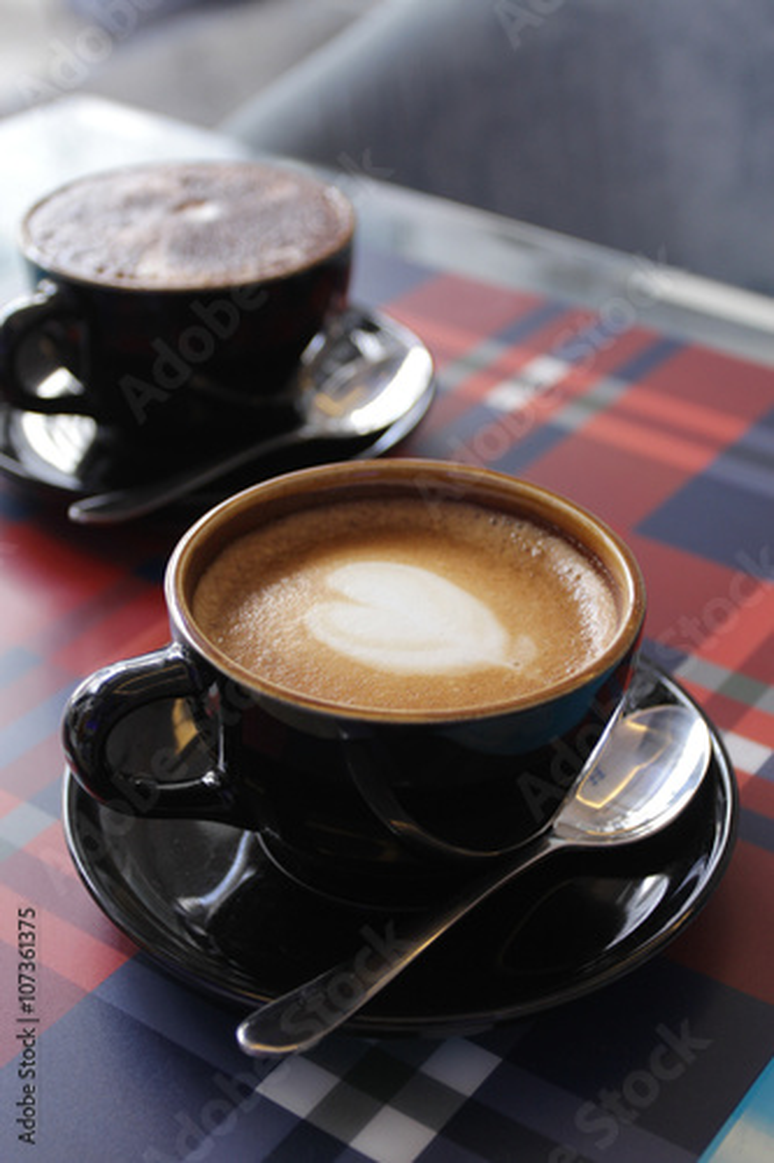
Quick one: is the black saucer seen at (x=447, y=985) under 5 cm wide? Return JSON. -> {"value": false}
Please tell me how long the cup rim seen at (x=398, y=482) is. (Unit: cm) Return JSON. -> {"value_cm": 10.6}
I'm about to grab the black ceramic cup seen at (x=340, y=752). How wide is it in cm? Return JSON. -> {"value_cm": 8.7}
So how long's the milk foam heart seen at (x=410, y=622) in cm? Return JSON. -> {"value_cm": 4.9}
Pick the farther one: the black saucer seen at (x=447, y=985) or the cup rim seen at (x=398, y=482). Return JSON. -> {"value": "cup rim"}
